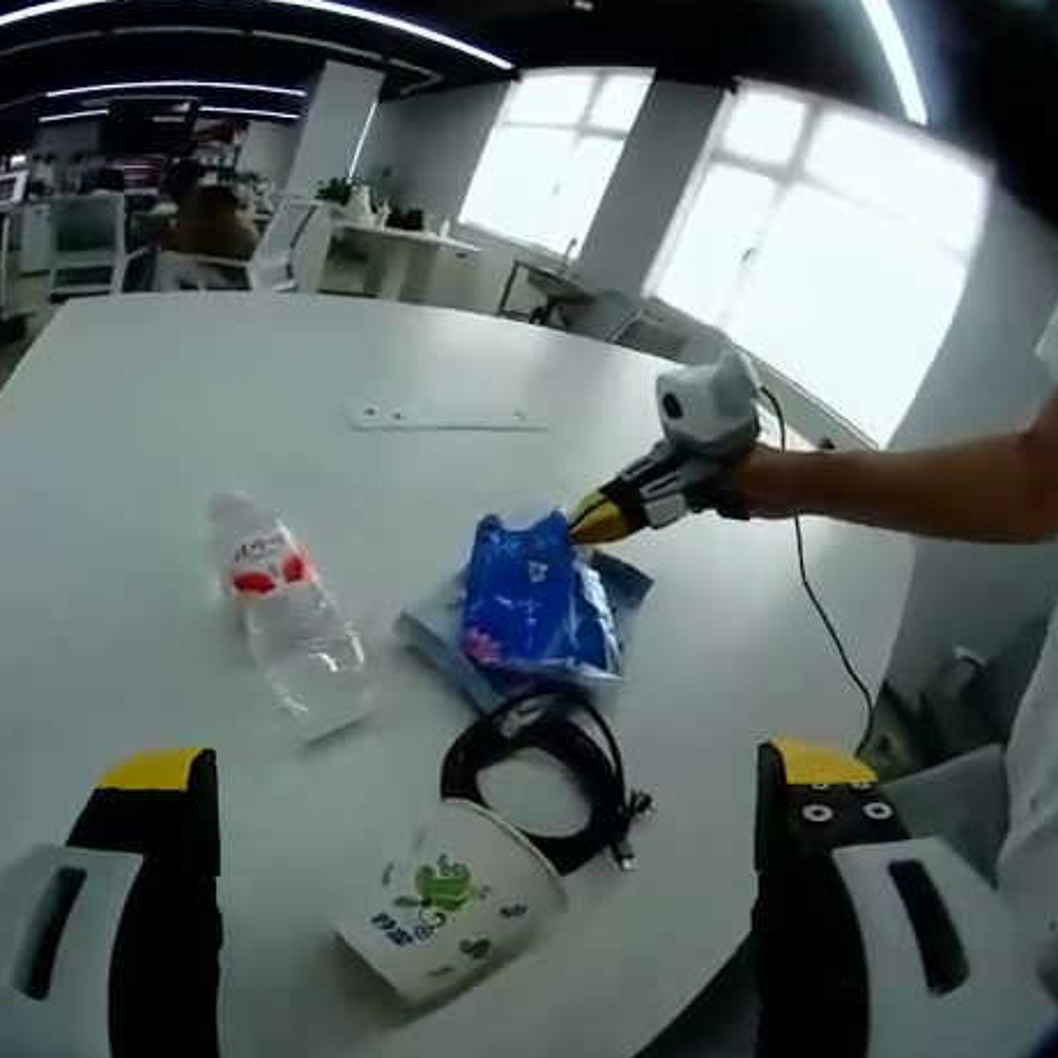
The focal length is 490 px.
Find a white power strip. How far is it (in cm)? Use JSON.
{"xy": [447, 417], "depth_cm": 59.8}
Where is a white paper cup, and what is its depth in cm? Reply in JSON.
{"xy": [447, 902], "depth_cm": 14.4}
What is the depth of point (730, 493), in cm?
36.5
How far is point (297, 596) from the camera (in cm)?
24.2
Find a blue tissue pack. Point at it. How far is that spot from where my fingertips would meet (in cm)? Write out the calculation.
Where the fingertips would meet: pixel (477, 726), depth ≈ 12.4 cm
Blue tissue pack: pixel (534, 596), depth ≈ 33.5 cm
Forward = object depth - fingertip depth = 33.5 - 12.4 = 21.1 cm
Right of the fingertips ≈ 3.6 cm
Down from the fingertips ≈ -1.1 cm
Total distance = √(forward² + right² + down²) = √(21.1² + 3.6² + (-1.1)²) = 21.4 cm
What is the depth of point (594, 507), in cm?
38.3
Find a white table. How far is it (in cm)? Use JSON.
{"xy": [106, 431], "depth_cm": 36.2}
